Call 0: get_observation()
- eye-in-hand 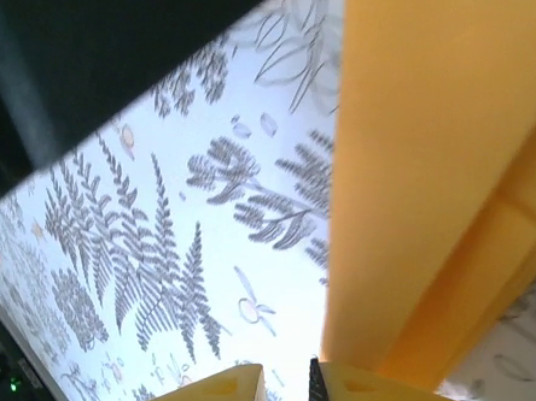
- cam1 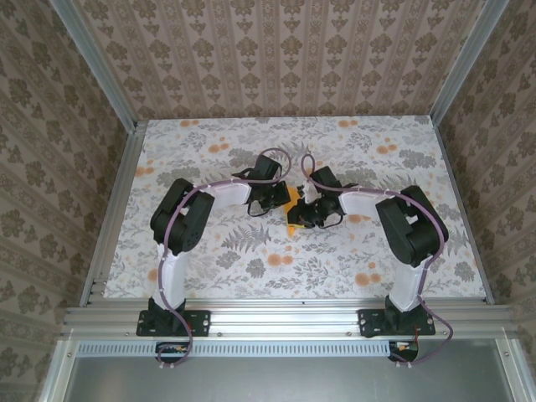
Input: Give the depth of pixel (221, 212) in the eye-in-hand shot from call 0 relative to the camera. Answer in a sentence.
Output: Its depth is about 14 centimetres.
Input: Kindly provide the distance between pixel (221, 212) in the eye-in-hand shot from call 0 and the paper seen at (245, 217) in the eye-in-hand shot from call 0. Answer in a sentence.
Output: I'd say 1 centimetre.
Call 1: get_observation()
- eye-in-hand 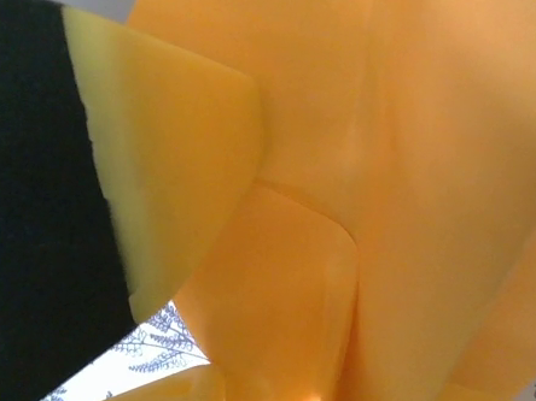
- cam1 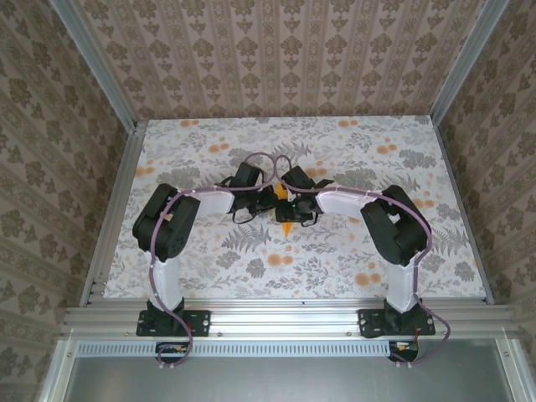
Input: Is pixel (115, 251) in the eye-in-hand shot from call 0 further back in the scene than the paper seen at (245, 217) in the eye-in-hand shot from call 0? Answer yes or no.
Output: yes
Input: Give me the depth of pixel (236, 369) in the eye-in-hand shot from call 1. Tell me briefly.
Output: 9 centimetres, roughly.
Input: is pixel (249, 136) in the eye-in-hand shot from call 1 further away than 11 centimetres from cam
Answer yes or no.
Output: no
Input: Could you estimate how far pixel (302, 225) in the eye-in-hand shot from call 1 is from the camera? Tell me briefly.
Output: Depth: 9 centimetres.
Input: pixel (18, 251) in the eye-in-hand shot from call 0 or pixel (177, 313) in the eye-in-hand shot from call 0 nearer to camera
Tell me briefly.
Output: Should be pixel (177, 313) in the eye-in-hand shot from call 0.
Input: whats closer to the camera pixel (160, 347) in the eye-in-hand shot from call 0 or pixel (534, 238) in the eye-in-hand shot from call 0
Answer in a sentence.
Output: Pretty sure it's pixel (534, 238) in the eye-in-hand shot from call 0.
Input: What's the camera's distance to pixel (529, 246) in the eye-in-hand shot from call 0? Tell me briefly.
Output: Maybe 7 centimetres.
